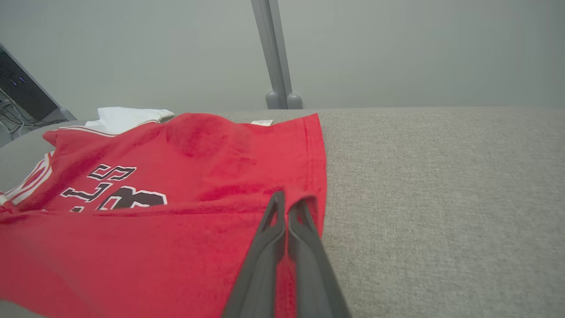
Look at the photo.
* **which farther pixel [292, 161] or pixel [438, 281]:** pixel [292, 161]
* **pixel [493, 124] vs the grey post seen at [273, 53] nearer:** pixel [493, 124]
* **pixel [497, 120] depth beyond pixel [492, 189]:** 0.059 metres
